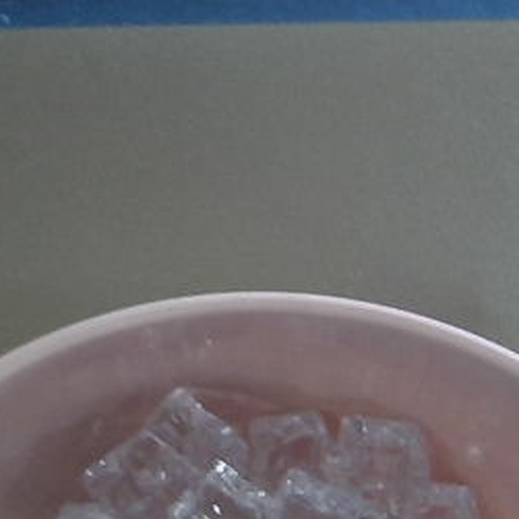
Could you tell me how long the ice at (294,441) is in the real world? Measure in inches. Leave out the unit.
0.8
For my lab report, what is the width of the ice at (294,441)? Measure in inches. Leave out the unit.
0.5
